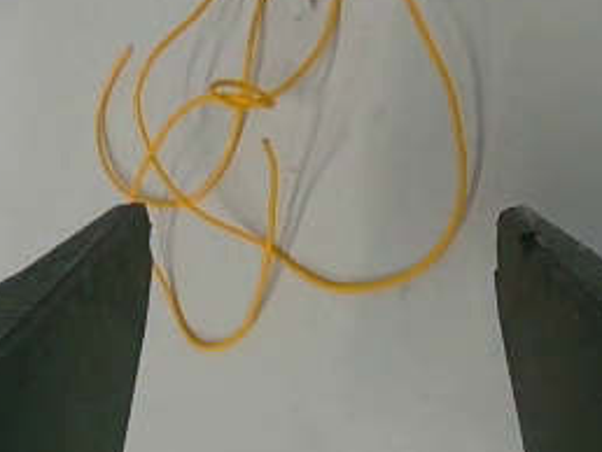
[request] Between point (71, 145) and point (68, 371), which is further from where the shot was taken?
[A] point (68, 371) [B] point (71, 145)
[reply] B
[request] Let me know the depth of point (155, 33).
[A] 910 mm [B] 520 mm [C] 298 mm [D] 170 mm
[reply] C
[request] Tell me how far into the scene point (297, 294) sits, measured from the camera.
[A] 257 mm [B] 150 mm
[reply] A
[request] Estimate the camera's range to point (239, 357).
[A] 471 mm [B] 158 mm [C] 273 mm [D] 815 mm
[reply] C
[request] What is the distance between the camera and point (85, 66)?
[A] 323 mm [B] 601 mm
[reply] A
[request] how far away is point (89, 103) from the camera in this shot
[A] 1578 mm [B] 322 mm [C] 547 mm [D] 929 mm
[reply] B
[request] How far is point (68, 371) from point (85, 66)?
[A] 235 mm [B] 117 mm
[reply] A
